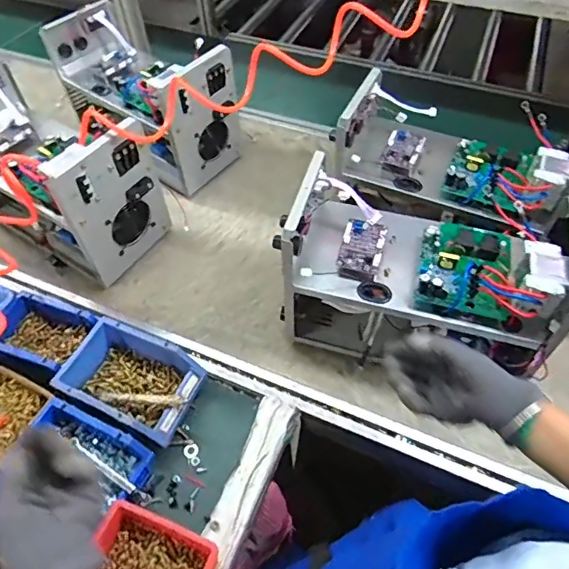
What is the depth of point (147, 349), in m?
0.67
